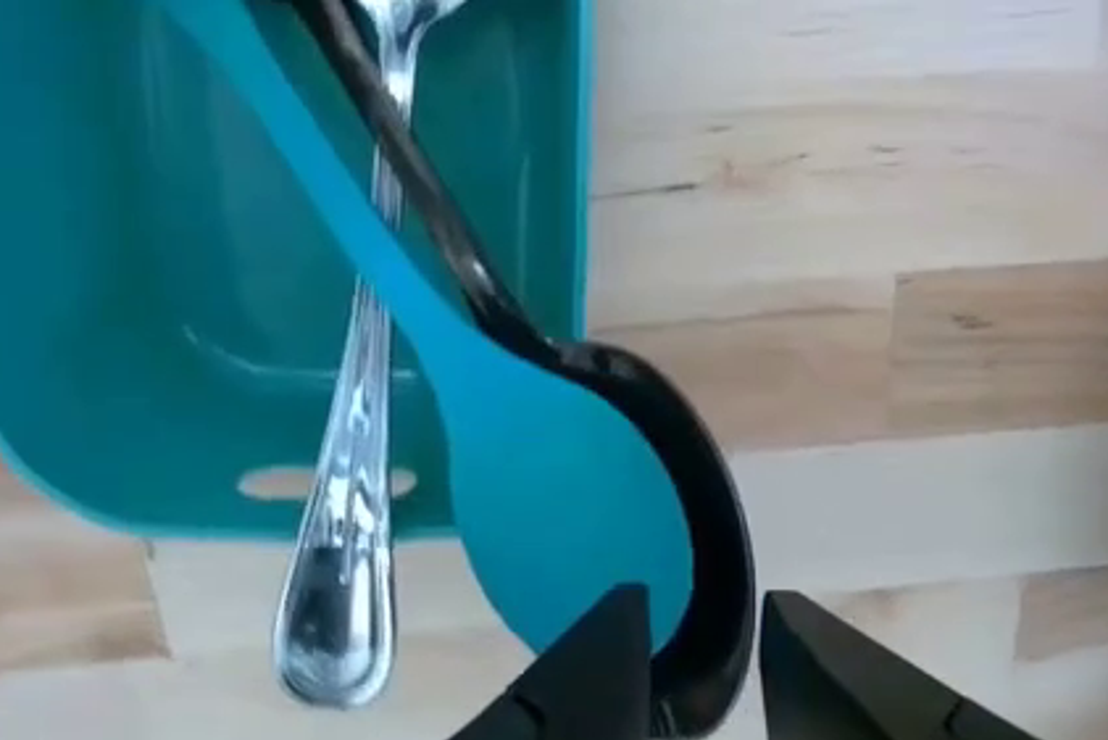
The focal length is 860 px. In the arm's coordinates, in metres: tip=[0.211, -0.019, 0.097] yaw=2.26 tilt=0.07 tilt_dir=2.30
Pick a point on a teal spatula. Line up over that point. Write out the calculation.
Teal spatula: at (567, 504)
Spot straight below the gripper: (691, 557)
Gap right in the image ≈ -0.018 m
Gap up in the image ≈ 0.003 m
Image right, in the arm's axes = (cos(yaw), sin(yaw)) = (cos(2.26), sin(2.26)) = (-0.636, 0.772)
Image up, in the arm's axes = (-sin(yaw), cos(yaw)) = (-0.772, -0.636)
Move = gap right × image right + gap up × image up = -0.018 × (-0.636, 0.772) + 0.003 × (-0.772, -0.636) = (0.009, -0.016) m
New position = tip + move = (0.211, -0.019) + (0.009, -0.016) = (0.220, -0.035) m
Length of the move = √(0.009² + (-0.016)²) = 0.018 m
Lined up before the move (within 0.02 m)? 0.018 < 0.02, so yes
